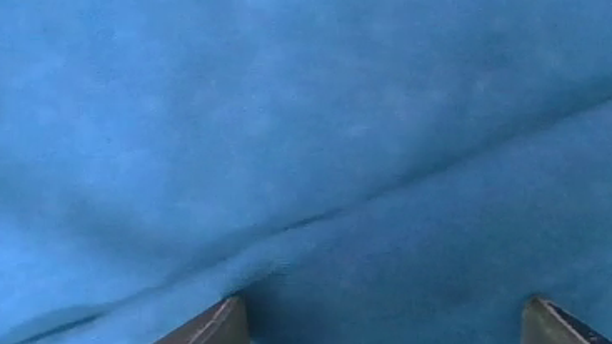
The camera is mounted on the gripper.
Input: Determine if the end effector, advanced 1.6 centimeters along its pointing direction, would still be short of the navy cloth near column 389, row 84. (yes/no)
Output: Yes.
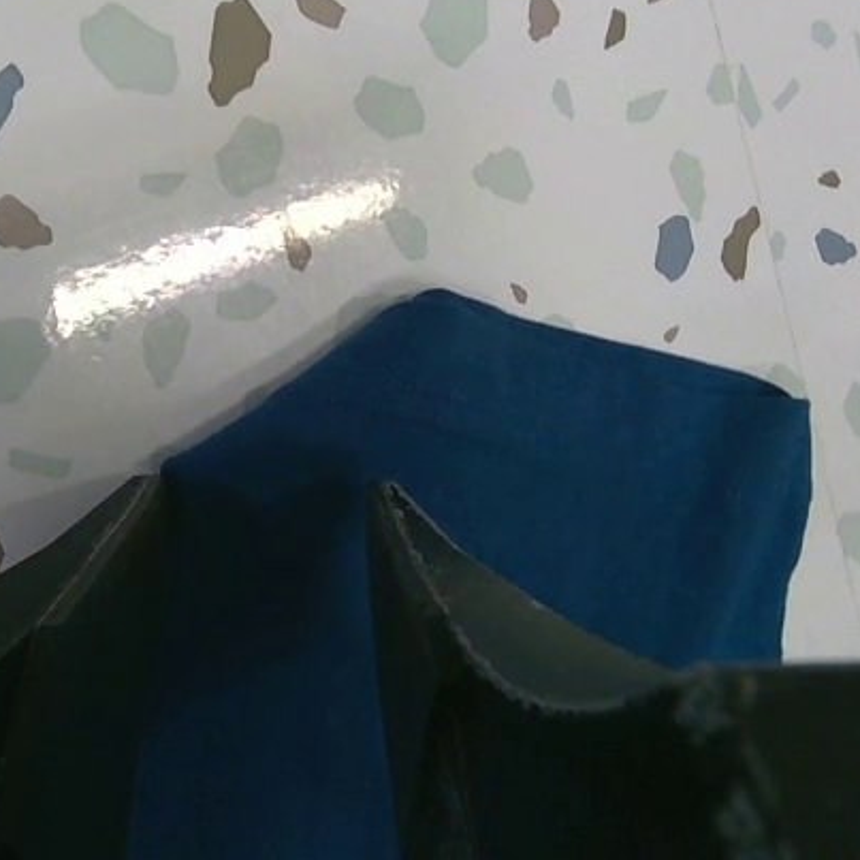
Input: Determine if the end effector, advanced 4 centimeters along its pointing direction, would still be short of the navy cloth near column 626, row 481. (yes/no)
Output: No.
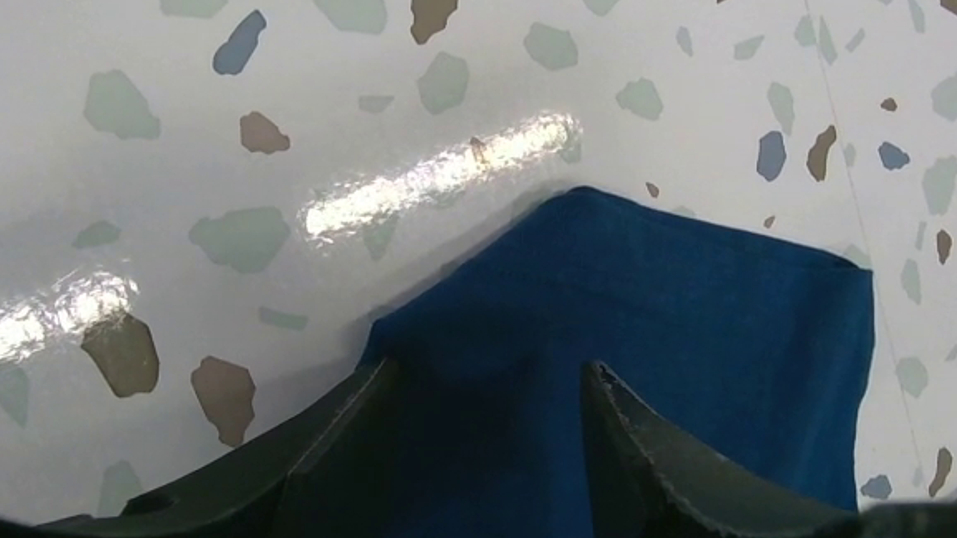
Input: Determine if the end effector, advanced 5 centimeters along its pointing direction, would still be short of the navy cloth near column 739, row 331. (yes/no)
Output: No.
